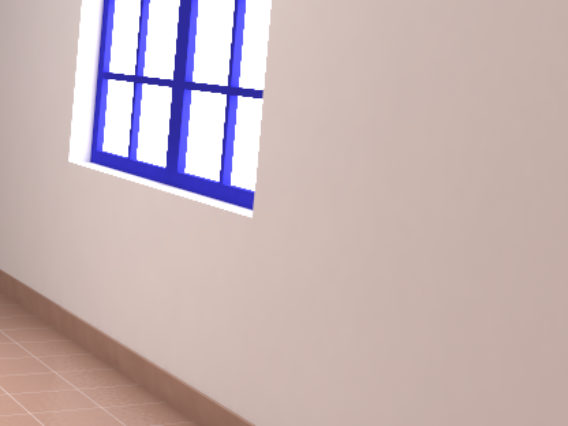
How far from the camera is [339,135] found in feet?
11.0

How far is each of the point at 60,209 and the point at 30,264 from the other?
45 cm

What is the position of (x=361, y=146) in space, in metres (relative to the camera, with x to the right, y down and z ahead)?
(0.21, -0.18, 3.26)

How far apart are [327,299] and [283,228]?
0.32m

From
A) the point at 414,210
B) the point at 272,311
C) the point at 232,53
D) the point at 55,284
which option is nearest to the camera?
the point at 414,210

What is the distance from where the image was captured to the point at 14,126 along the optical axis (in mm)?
5985

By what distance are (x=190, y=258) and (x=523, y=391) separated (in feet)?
5.78

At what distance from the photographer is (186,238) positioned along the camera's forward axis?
422cm

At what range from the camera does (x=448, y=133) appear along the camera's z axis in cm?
291

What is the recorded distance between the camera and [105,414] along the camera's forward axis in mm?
4128

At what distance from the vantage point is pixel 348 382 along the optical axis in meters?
3.29

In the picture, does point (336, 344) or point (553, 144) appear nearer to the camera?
point (553, 144)

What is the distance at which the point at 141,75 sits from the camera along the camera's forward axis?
4916mm

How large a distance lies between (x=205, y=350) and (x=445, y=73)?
1.53 meters

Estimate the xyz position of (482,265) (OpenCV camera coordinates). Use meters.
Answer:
(0.46, 0.12, 2.79)

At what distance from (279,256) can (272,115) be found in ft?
1.40

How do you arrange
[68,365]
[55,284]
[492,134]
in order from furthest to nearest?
[55,284] → [68,365] → [492,134]

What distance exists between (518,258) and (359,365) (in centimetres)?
72

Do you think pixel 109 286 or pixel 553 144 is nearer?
pixel 553 144

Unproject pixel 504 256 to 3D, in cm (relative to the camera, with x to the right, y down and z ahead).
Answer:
(50, 10, 272)

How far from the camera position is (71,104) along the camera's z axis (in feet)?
17.3

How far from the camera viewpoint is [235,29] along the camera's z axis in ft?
13.6
